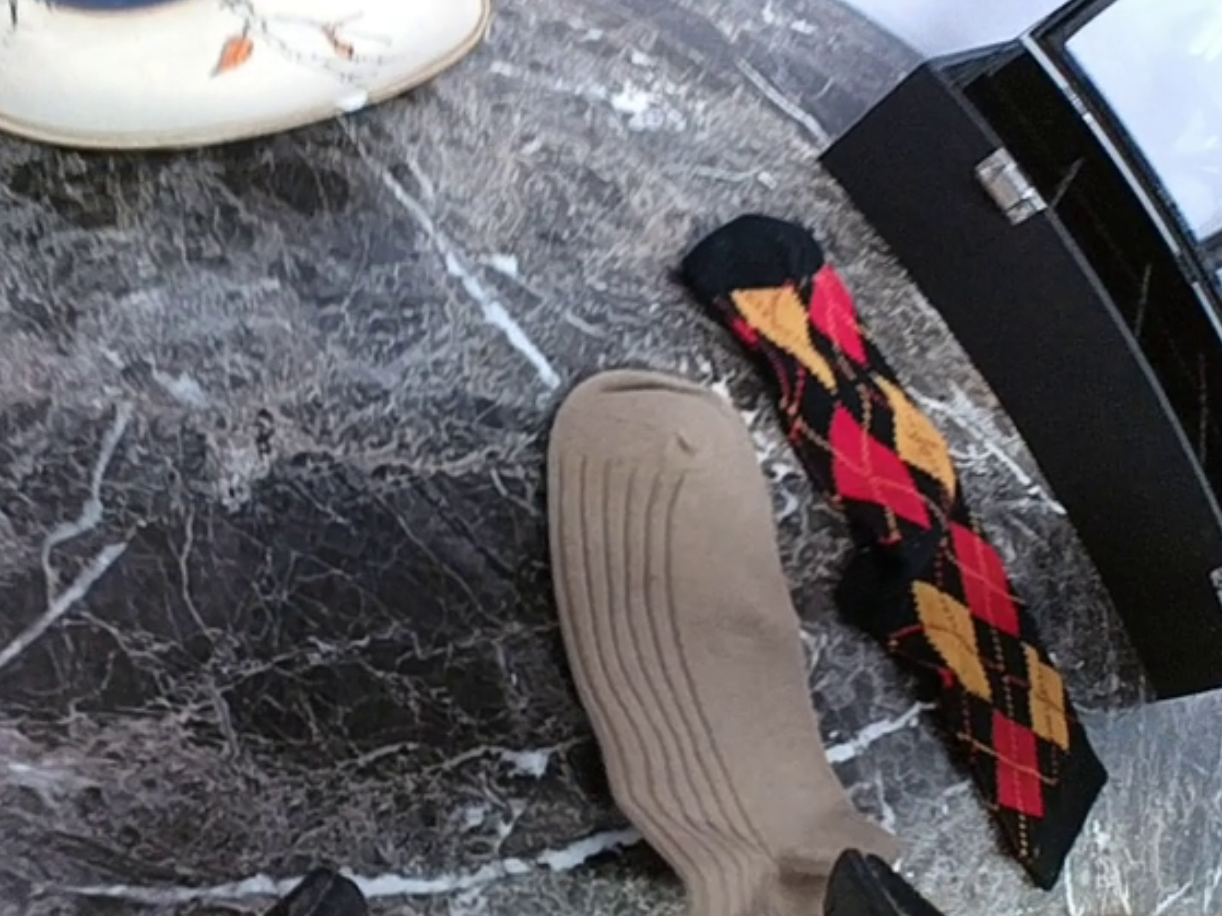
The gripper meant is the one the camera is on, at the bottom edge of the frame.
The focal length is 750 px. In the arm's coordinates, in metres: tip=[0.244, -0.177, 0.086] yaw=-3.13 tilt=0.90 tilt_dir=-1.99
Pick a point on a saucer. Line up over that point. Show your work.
Saucer: at (62, 62)
Where the gripper would land: (440, 857)
Offset right in the picture ≈ -0.139 m
Offset up in the picture ≈ 0.195 m
Picture right, in the arm's axes = (cos(yaw), sin(yaw)) = (cos(-3.13), sin(-3.13)) = (-1.000, -0.012)
Picture up, in the arm's axes = (-sin(yaw), cos(yaw)) = (0.012, -1.000)
Move = offset right × picture right + offset up × picture up = -0.139 × (-1.000, -0.012) + 0.195 × (0.012, -1.000) = (0.141, -0.193) m
New position = tip + move = (0.244, -0.177) + (0.141, -0.193) = (0.385, -0.370) m
Distance to move = √(0.141² + (-0.193)²) = 0.239 m
Lined up already (within 0.02 m)? 0.239 ≥ 0.02, so no
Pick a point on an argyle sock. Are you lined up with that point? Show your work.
Argyle sock: at (927, 586)
Where the gripper would land: (440, 857)
Offset right in the picture ≈ 0.168 m
Offset up in the picture ≈ 0.078 m
Picture right, in the arm's axes = (cos(yaw), sin(yaw)) = (cos(-3.13), sin(-3.13)) = (-1.000, -0.012)
Picture up, in the arm's axes = (-sin(yaw), cos(yaw)) = (0.012, -1.000)
Move = offset right × picture right + offset up × picture up = 0.168 × (-1.000, -0.012) + 0.078 × (0.012, -1.000) = (-0.167, -0.080) m
New position = tip + move = (0.244, -0.177) + (-0.167, -0.080) = (0.077, -0.257) m
Distance to move = √((-0.167)² + (-0.080)²) = 0.185 m
Lined up (within 0.02 m)? 0.185 ≥ 0.02, so no
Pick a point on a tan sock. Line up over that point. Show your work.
Tan sock: at (678, 624)
Where the gripper would land: (440, 857)
Offset right in the picture ≈ 0.057 m
Offset up in the picture ≈ 0.057 m
Picture right, in the arm's axes = (cos(yaw), sin(yaw)) = (cos(-3.13), sin(-3.13)) = (-1.000, -0.012)
Picture up, in the arm's axes = (-sin(yaw), cos(yaw)) = (0.012, -1.000)
Move = offset right × picture right + offset up × picture up = 0.057 × (-1.000, -0.012) + 0.057 × (0.012, -1.000) = (-0.056, -0.058) m
New position = tip + move = (0.244, -0.177) + (-0.056, -0.058) = (0.188, -0.235) m
Distance to move = √((-0.056)² + (-0.058)²) = 0.081 m
Lined up already (within 0.02 m)? 0.081 ≥ 0.02, so no
